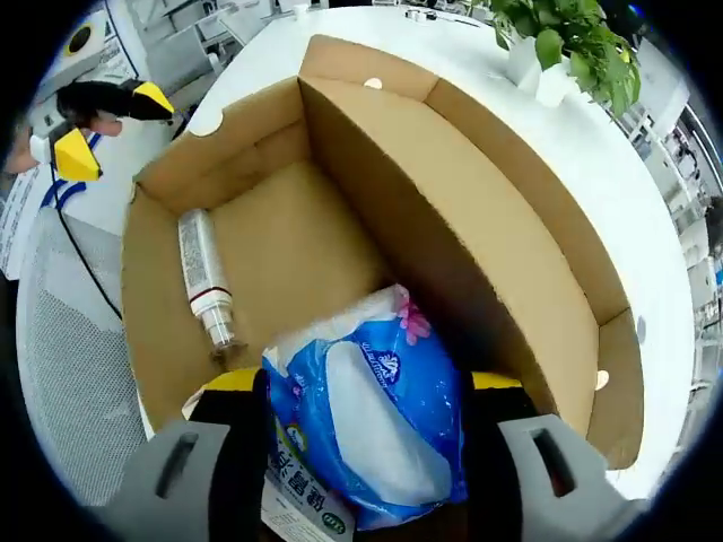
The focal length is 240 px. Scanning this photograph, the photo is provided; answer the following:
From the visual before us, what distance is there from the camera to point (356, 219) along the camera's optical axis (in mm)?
174

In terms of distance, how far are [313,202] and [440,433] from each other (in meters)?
0.17

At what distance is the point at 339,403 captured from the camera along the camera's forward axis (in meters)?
0.09

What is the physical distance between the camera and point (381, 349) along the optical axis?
98 millimetres

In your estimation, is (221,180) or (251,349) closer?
(251,349)

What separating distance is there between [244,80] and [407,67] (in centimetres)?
34.0

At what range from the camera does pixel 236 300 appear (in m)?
0.16

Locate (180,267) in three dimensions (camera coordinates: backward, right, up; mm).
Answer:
(-155, -151, 0)

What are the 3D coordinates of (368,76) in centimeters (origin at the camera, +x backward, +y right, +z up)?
(-15.8, 0.5, 16.5)

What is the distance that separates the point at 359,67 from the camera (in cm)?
14.6

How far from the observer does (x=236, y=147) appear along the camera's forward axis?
15.0 centimetres

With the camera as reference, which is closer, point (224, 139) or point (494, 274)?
point (494, 274)

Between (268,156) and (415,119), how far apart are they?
12.3 cm

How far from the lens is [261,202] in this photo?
0.19 m

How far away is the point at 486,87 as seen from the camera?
0.27 m

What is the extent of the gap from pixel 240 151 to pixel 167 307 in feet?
0.43

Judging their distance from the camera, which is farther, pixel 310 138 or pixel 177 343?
pixel 310 138

